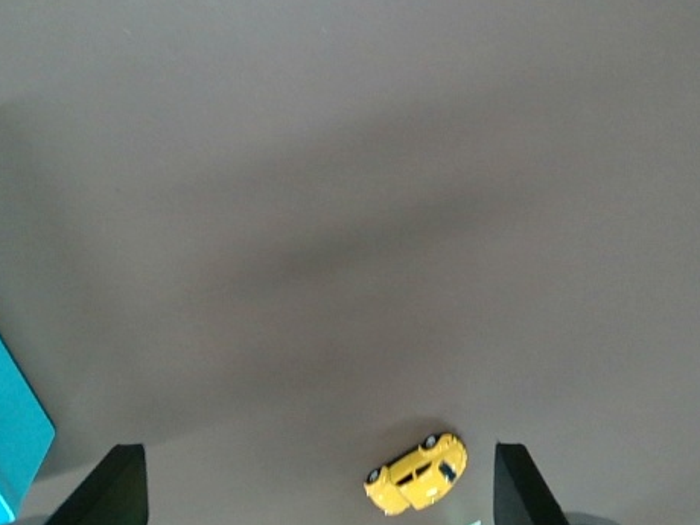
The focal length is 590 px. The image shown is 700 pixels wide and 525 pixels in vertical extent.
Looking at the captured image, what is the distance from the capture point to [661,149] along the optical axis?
1.606 ft

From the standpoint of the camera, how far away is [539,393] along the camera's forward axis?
1.907ft

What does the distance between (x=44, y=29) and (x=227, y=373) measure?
0.327 meters

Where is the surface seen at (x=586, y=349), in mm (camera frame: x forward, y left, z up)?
(563, -226, -83)

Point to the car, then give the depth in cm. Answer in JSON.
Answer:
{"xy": [416, 470], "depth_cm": 57.5}

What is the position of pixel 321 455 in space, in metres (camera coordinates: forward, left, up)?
(0.600, 0.028, -0.193)

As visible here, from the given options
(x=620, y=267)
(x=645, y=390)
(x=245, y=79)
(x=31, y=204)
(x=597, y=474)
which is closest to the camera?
(x=245, y=79)

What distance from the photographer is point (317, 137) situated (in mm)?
476

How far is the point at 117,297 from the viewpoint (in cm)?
52.6

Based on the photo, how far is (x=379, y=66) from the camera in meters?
0.456

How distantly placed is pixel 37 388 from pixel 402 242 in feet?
1.204

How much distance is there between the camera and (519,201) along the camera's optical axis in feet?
1.651

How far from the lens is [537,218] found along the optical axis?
51.0cm

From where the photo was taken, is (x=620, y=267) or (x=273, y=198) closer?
(x=273, y=198)

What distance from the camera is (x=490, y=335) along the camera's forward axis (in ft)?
1.817

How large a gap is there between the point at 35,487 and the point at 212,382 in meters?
0.221

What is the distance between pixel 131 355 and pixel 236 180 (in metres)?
0.197
